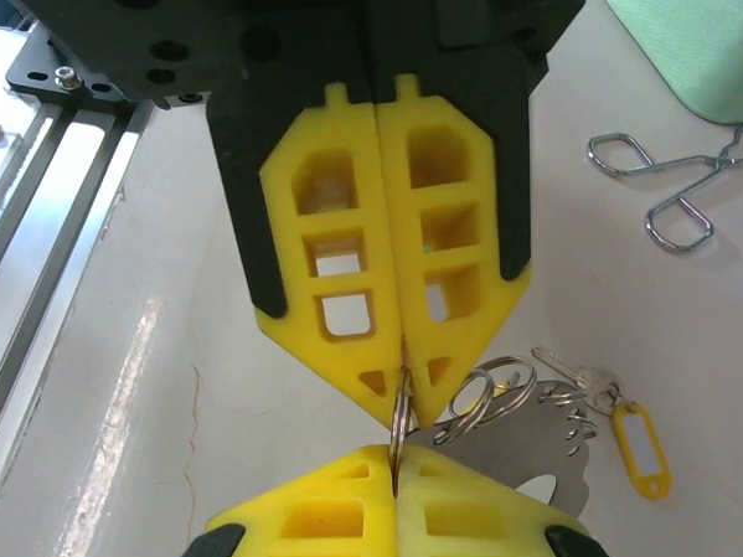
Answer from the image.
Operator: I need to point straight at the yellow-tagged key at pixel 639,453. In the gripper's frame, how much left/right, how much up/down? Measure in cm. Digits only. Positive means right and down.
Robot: (+12.6, +11.0)
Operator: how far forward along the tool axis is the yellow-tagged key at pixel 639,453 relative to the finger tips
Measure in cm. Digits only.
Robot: 11.8
